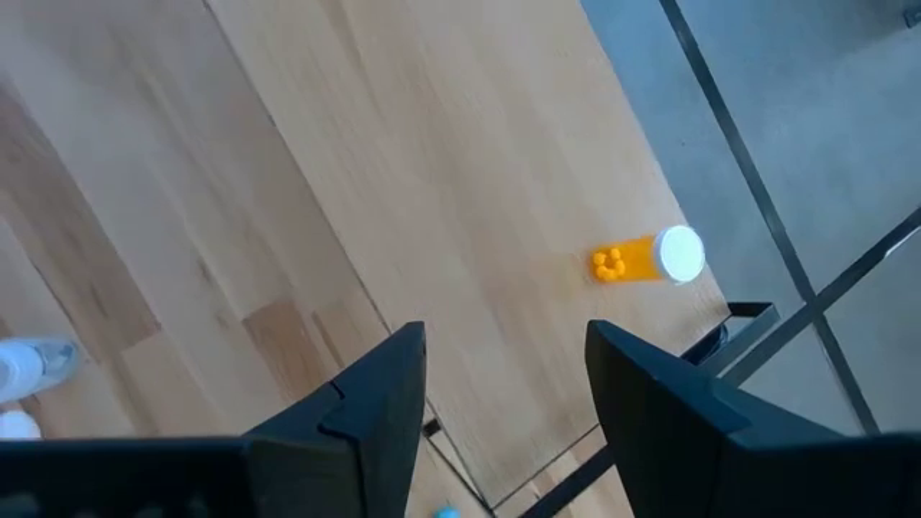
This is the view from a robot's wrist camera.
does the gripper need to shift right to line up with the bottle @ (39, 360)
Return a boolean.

False

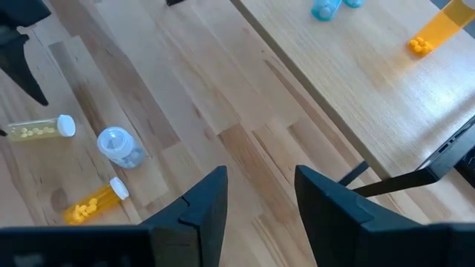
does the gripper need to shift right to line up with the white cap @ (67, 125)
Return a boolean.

False

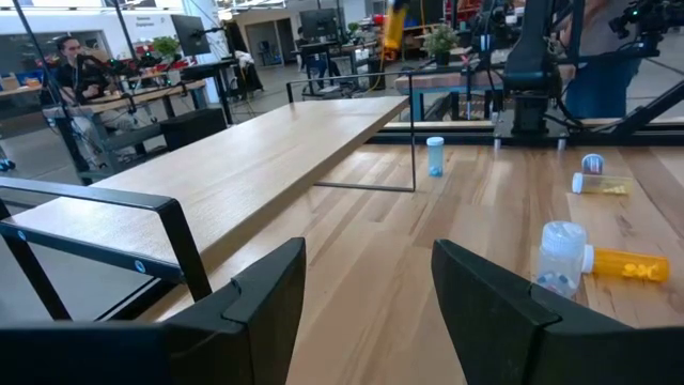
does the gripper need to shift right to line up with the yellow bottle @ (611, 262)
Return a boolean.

True

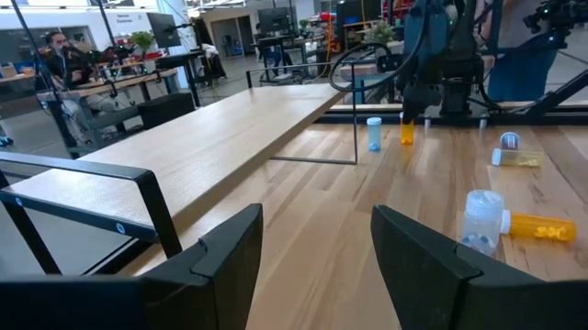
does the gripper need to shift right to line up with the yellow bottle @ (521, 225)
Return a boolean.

True

